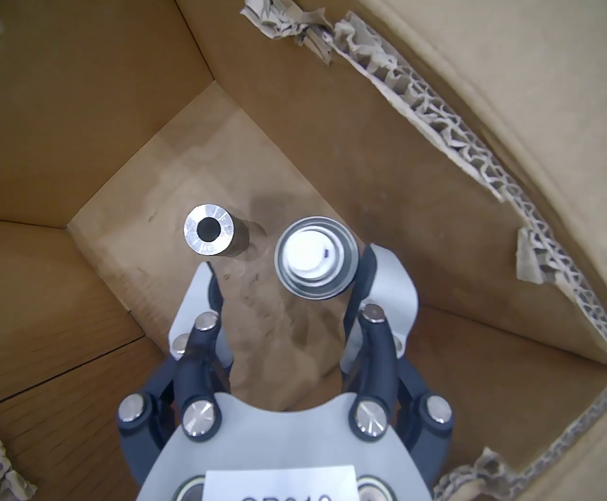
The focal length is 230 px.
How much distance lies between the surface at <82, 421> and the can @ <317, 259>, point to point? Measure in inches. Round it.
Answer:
They're about 7 inches apart.
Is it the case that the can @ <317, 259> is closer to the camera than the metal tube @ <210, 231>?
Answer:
yes
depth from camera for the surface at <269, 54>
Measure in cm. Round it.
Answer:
I'd estimate 10 centimetres.
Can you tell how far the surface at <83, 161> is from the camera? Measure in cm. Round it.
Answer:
18 centimetres from the camera.
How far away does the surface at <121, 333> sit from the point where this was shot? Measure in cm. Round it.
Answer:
It's 20 centimetres away.
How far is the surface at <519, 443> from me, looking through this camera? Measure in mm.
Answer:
It's roughly 75 millimetres from the lens.
